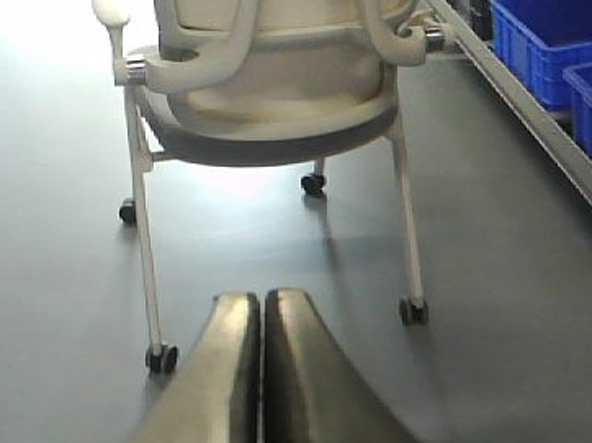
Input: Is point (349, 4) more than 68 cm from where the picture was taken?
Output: Yes
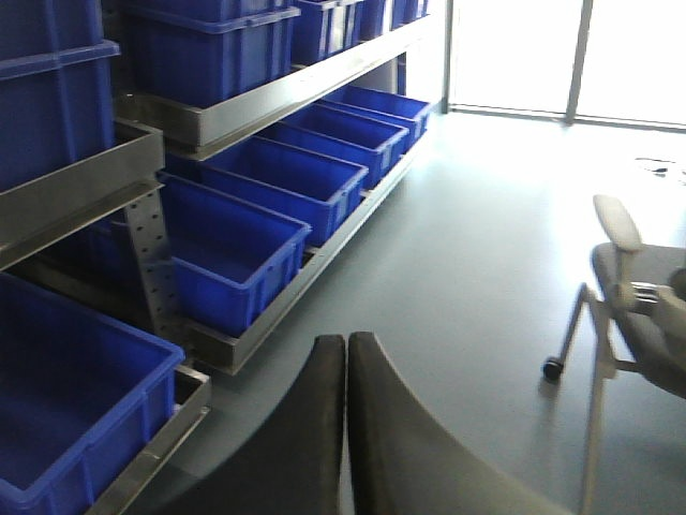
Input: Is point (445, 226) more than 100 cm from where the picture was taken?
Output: Yes
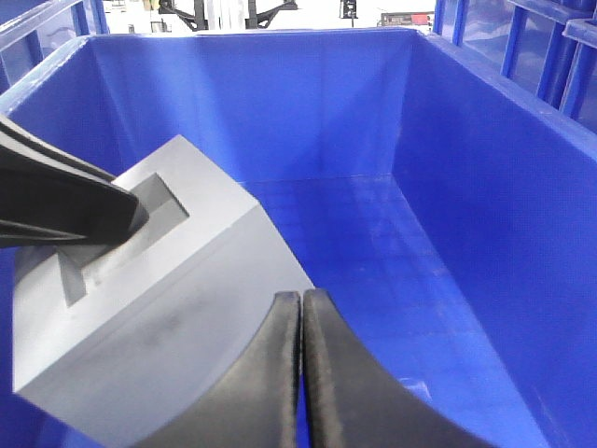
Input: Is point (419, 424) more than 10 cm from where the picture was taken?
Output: No
